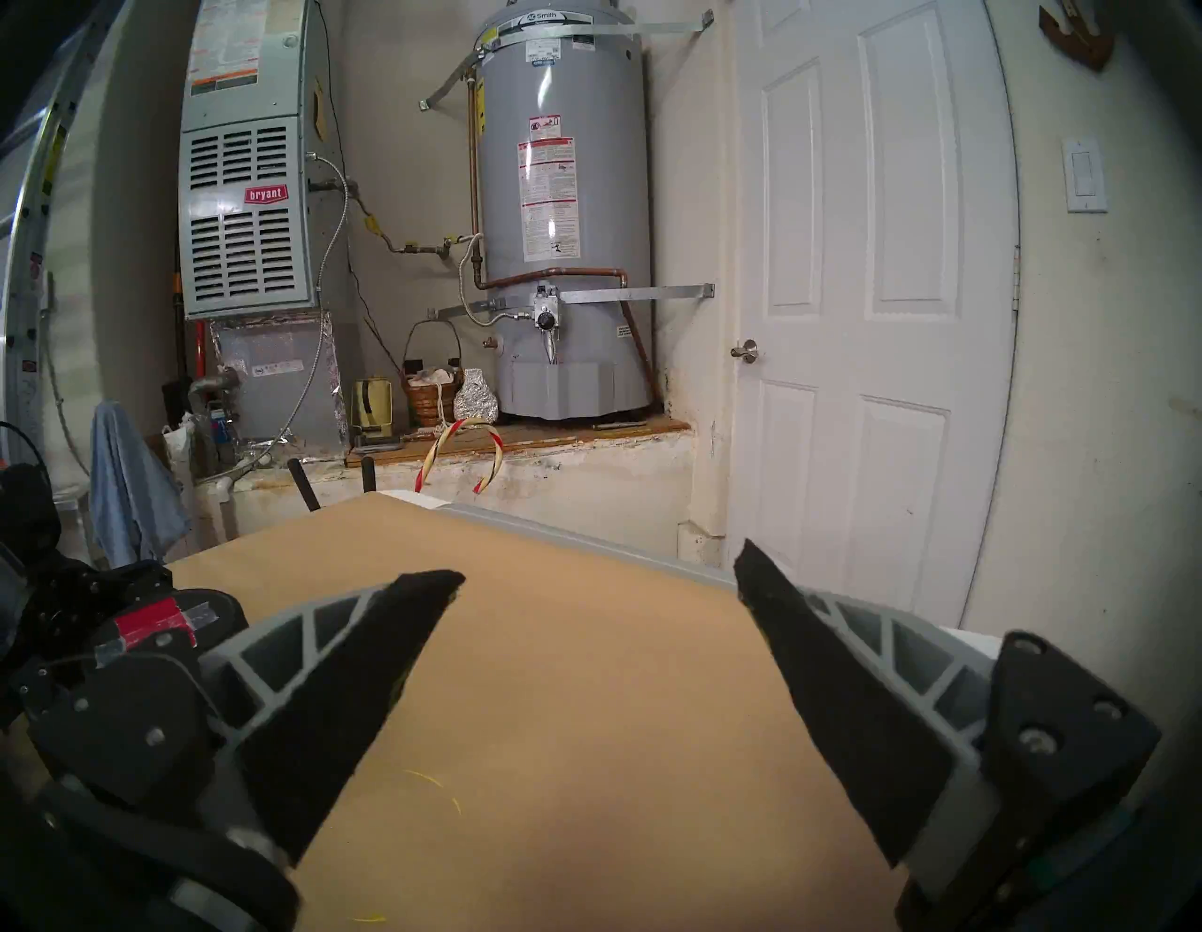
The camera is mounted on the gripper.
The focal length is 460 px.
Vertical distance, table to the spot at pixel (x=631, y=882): 0.000 metres
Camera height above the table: 0.190 metres
